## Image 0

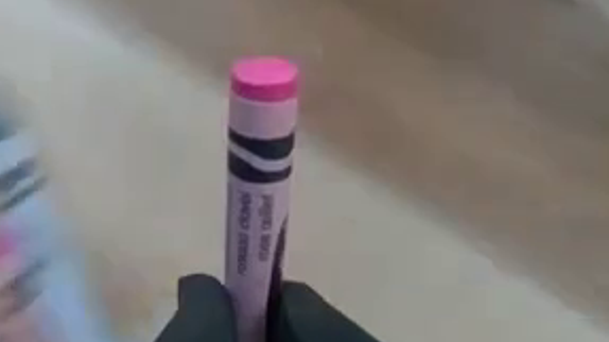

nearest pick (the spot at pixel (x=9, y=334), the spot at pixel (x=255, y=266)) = spot at pixel (x=255, y=266)
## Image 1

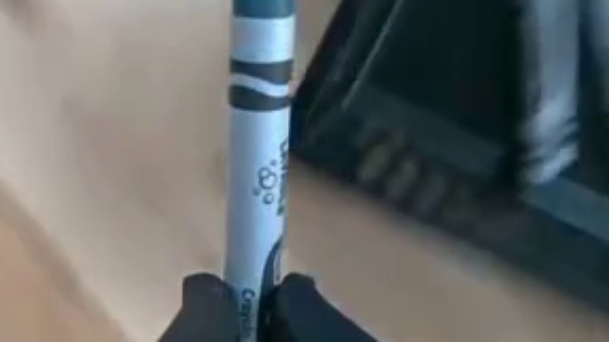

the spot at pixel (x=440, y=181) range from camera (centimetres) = 18.8
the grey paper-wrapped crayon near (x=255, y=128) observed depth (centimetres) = 9.1
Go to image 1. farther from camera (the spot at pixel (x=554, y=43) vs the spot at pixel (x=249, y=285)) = spot at pixel (x=554, y=43)
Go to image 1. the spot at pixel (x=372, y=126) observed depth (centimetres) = 18.4
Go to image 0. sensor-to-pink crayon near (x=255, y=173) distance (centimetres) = 9.1
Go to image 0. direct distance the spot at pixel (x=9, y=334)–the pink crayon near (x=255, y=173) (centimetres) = 8.5
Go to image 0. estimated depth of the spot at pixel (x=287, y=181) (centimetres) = 9.4
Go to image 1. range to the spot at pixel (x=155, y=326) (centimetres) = 19.8
